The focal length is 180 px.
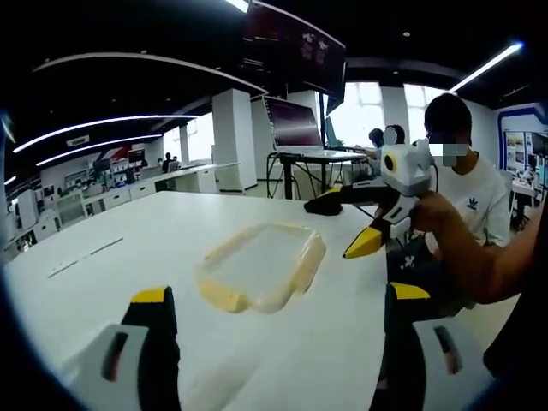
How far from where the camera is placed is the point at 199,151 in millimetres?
5092

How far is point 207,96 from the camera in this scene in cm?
386.7

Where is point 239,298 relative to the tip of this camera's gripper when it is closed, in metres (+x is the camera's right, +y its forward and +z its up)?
(-0.041, 0.053, -0.053)

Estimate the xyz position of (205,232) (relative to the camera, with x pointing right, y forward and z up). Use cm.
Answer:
(-16.5, 38.0, -6.3)

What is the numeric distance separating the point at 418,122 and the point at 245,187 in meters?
4.61

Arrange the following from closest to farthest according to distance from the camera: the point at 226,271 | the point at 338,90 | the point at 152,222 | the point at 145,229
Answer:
1. the point at 226,271
2. the point at 145,229
3. the point at 152,222
4. the point at 338,90

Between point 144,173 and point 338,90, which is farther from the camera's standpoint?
point 144,173

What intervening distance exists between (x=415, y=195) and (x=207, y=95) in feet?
16.55

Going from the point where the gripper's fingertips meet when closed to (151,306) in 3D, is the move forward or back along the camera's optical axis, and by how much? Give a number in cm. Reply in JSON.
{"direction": "back", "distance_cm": 6.0}

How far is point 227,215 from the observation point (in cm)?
48.5

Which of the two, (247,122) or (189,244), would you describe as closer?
(189,244)

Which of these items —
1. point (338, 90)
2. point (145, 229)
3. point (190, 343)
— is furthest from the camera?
point (338, 90)

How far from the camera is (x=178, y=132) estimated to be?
5035mm

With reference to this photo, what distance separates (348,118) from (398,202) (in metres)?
4.43

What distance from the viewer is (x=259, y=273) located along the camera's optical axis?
238mm

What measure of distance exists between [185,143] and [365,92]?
549.5 cm

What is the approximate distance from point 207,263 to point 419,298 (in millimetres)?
272

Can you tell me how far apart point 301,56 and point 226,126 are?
3.76 meters

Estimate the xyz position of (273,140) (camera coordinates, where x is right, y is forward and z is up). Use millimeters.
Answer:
(-19, 639, 234)

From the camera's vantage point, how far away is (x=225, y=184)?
166.11 inches

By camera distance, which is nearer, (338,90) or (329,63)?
(329,63)

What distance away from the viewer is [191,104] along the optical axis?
4.06m

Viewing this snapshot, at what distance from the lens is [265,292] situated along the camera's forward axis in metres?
0.20

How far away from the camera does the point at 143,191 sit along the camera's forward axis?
1874 mm

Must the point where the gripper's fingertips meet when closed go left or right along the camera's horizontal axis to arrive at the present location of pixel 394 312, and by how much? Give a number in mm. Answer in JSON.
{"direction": "right", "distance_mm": 60}

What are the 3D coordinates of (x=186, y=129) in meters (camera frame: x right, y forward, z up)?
(-3.087, 5.110, 2.493)

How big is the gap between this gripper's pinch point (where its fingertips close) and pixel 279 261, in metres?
0.14
